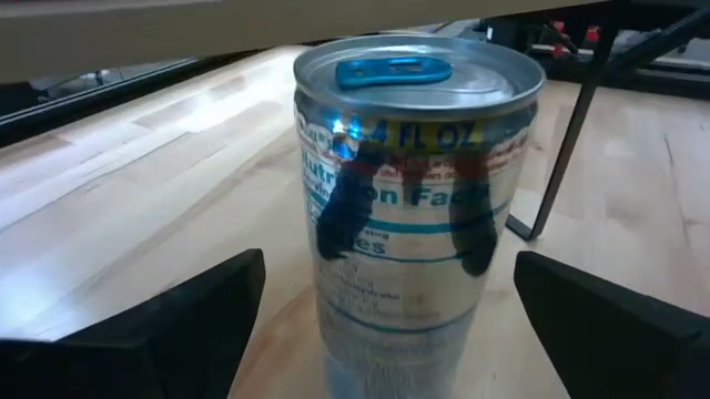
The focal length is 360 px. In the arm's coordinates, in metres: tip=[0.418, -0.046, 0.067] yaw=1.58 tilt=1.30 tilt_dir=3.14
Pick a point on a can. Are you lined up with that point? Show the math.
Can: pixel (416, 188)
Spot straight below the gripper: (391, 265)
Offset right in the picture ≈ -0.001 m
Offset up in the picture ≈ -0.024 m, after correcting for the viewing angle (in raw pixels, the point is above the landing spot)
Picture right, in the arm's axes = (cos(yaw), sin(yaw)) = (cos(1.58), sin(1.58)) = (-0.009, 1.000)
Picture up, in the arm's axes = (-sin(yaw), cos(yaw)) = (-1.000, -0.009)
Move = offset right × picture right + offset up × picture up = -0.001 × (-0.009, 1.000) + (-0.024) × (-1.000, -0.009) = (0.024, -0.001) m
New position = tip + move = (0.418, -0.046) + (0.024, -0.001) = (0.442, -0.047) m
Distance to move = √(0.024² + (-0.001)²) = 0.024 m
Lined up (within 0.02 m)? 0.024 ≥ 0.02, so no
